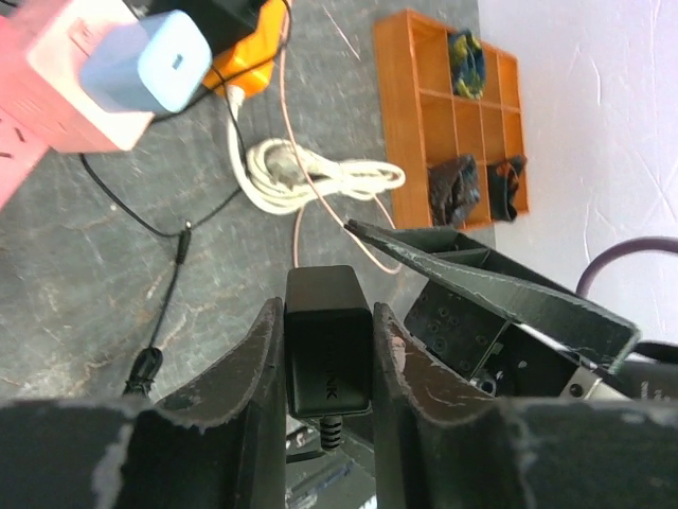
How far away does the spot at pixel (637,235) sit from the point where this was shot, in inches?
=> 27.1 in
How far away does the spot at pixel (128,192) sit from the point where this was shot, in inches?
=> 12.3 in
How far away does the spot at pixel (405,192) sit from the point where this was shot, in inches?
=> 21.0 in
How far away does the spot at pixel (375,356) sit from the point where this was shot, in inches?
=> 4.3 in
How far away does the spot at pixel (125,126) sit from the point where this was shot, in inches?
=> 8.9 in
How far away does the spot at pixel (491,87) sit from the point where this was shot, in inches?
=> 26.9 in
